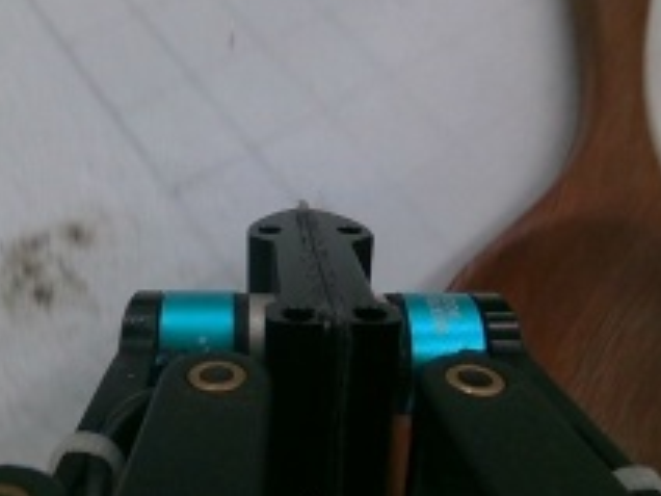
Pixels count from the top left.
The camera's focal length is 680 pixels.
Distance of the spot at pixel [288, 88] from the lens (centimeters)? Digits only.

16

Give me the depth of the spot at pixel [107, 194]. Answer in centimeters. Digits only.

13

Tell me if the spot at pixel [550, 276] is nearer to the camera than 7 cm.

No.

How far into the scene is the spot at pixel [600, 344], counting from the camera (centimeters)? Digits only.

12

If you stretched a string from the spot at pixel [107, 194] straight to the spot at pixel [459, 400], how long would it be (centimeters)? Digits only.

9

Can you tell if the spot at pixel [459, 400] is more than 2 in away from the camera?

Yes.

